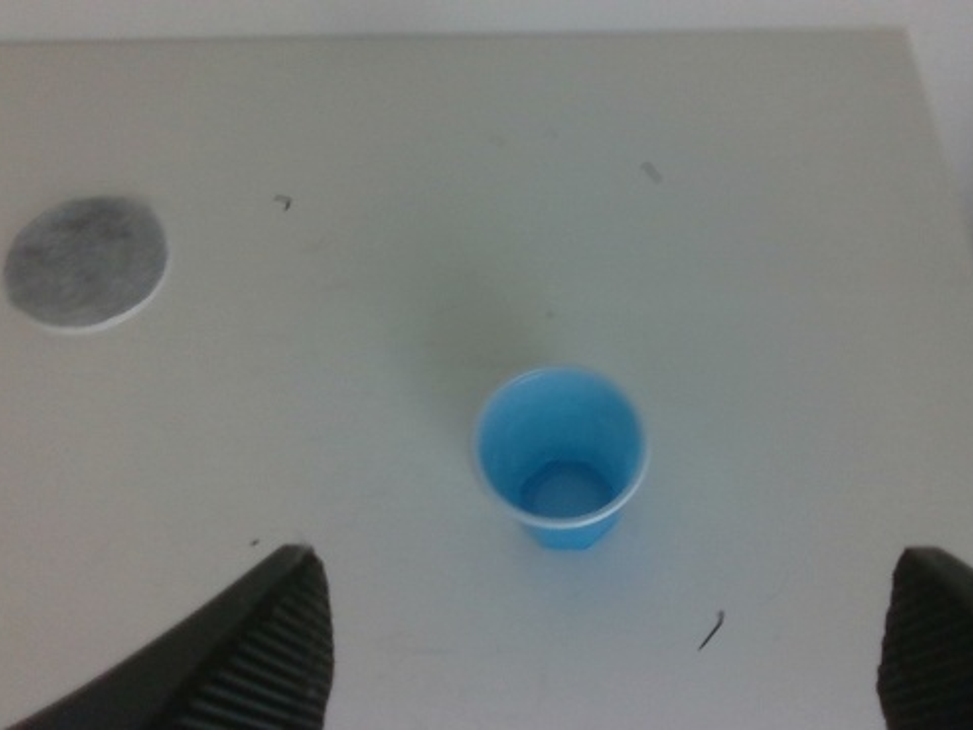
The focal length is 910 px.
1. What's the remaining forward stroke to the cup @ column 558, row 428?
About 27.5cm
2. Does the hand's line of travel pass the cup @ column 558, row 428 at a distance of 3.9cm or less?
No
